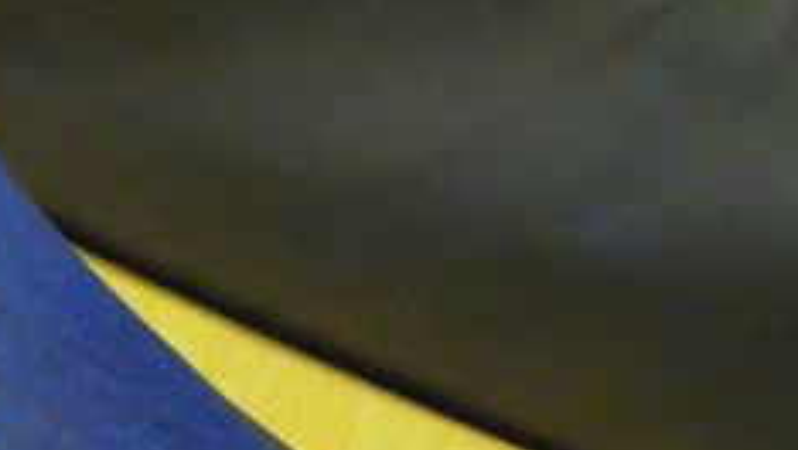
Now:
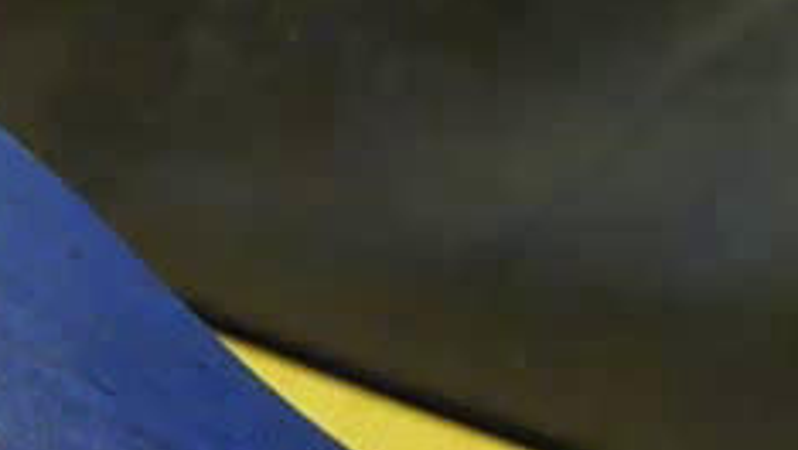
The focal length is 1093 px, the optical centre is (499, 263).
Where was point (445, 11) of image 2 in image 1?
out of view
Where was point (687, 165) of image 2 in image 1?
[609, 116]
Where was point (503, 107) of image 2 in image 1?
[423, 36]
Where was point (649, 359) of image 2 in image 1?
[542, 317]
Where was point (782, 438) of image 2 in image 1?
[668, 408]
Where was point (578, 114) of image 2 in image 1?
[502, 51]
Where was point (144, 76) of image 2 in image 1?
out of view
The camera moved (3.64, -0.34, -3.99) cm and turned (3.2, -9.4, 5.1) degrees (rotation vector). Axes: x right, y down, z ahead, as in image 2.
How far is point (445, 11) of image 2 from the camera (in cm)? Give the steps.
Same point in image 1: out of view, so can't triangulate
Estimated depth ≈ 53.2 cm
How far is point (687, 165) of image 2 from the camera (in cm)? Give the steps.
Same point in image 1: (609, 116)
Lens distortion: too large to triangulate
Estimated depth ≈ 55.3 cm
